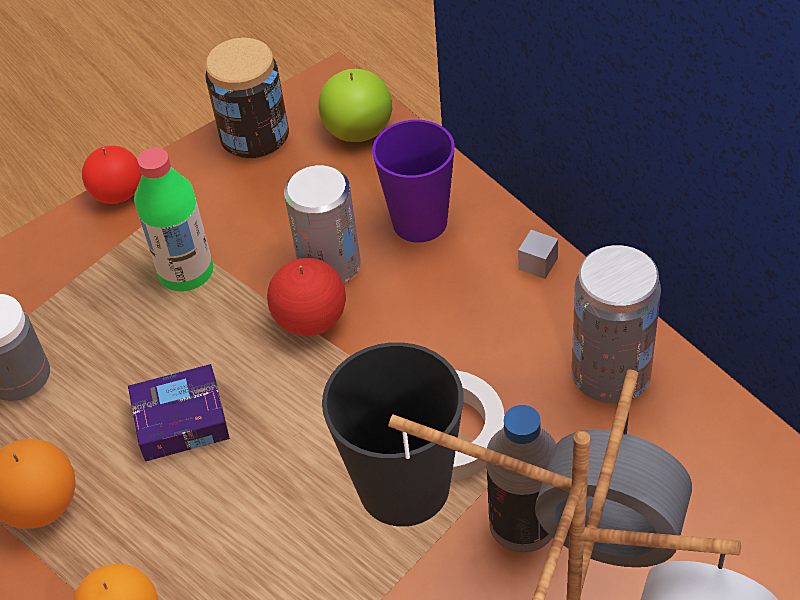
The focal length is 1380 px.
Input: Judging by depth only, is the bottle near x=515, y=488 nearer to the viewer than the cup near x=416, y=194? (Y/N)
Output: Y.
Input: Judging by depth only, is the point at x=135, y=138 nearer to the viewer than the point at x=598, y=397? (Y/N)
Output: N.
Input: Judging by depth only, is the jar near x=246, y=97 nearer to the viewer than the point at x=495, y=521? (Y/N)
Output: N.
Input: Judging by depth only, is the point at x=154, y=513 nearer to the viewer than the point at x=67, y=111? (Y/N)
Output: Y.
Input: Judging by depth only, is the box near x=177, y=412 nearer to the viewer than the point at x=136, y=175? (Y/N)
Output: Y.
Input: Looking at this photo, what's the depth of the point at x=167, y=293, in m? Leave out the unit.
Output: 1.46
Input: Estimate how far the box near x=177, y=412 lies from the bottle near x=515, y=488 in the physical scene. (Unit: m) Leave out the unit.
Output: 0.36
Input: How far is the cup near x=416, y=194 to the jar near x=246, y=97, in m? Leave out the unit.
Output: 0.24
